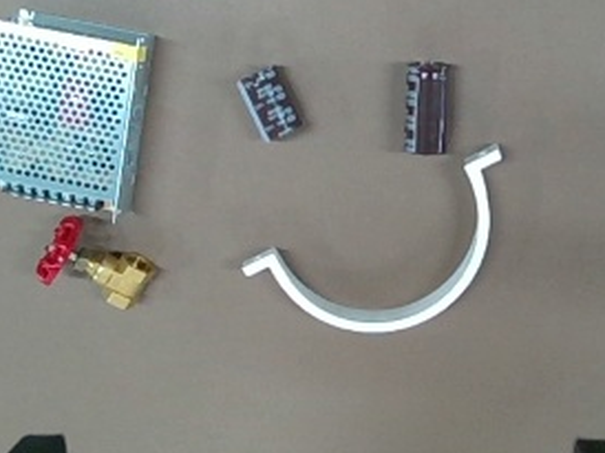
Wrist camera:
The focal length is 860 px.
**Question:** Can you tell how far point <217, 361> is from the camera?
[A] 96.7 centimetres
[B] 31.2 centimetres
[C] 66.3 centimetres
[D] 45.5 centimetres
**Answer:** [C] 66.3 centimetres

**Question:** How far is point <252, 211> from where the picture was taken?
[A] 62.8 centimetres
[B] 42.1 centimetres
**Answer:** [A] 62.8 centimetres

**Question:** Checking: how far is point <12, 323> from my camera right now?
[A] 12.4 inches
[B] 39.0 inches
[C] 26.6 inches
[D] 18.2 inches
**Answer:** [C] 26.6 inches

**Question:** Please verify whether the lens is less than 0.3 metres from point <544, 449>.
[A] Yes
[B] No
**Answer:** [B] No

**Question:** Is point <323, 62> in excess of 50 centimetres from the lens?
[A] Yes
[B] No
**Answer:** [A] Yes

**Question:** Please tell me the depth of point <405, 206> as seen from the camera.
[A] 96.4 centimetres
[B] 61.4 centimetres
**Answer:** [B] 61.4 centimetres

